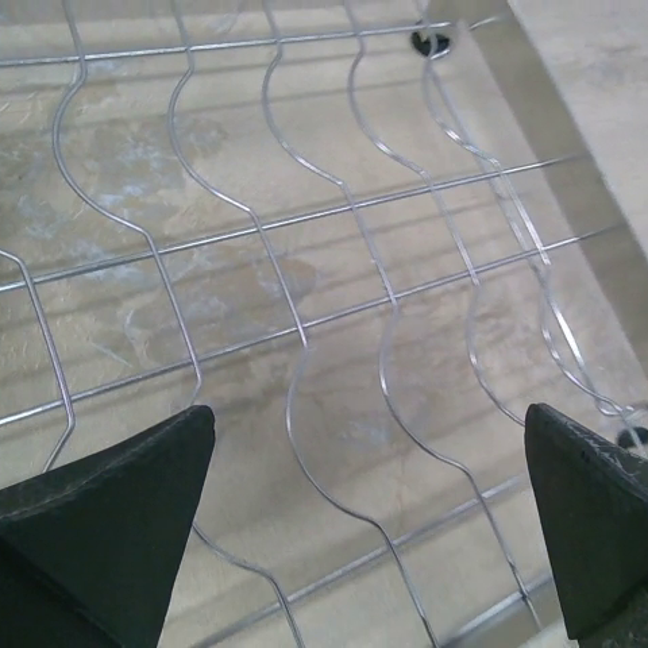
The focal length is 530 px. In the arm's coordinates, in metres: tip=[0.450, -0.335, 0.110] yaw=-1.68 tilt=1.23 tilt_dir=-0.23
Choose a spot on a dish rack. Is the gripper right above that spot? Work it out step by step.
Dish rack: at (304, 226)
Going straight down, the gripper lands at: (312, 457)
Offset right in the picture ≈ -0.011 m
Offset up in the picture ≈ 0.108 m
Picture right, in the arm's axes = (cos(yaw), sin(yaw)) = (cos(-1.68), sin(-1.68)) = (-0.109, -0.994)
Picture up, in the arm's axes = (-sin(yaw), cos(yaw)) = (0.994, -0.109)
Move = offset right * picture right + offset up * picture up = -0.011 * (-0.109, -0.994) + 0.108 * (0.994, -0.109) = (0.109, -0.001) m
New position = tip + move = (0.450, -0.335) + (0.109, -0.001) = (0.559, -0.336) m
Distance to move = sqrt(0.109^2 + (-0.001)^2) = 0.109 m
Lined up (within 0.02 m)? 0.109 >= 0.02, so no
